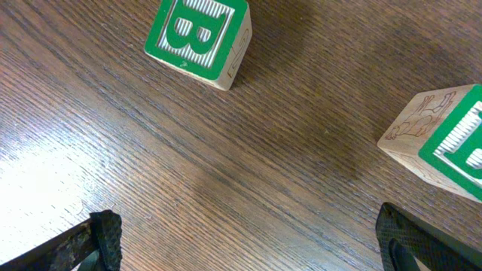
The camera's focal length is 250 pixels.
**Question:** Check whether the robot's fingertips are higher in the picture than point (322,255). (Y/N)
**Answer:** Y.

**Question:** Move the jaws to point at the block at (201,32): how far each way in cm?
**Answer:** Left: 1.3 cm / up: 6.7 cm.

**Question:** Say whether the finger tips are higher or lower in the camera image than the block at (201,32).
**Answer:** Lower.

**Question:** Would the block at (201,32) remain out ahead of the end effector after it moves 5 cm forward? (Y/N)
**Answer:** N.

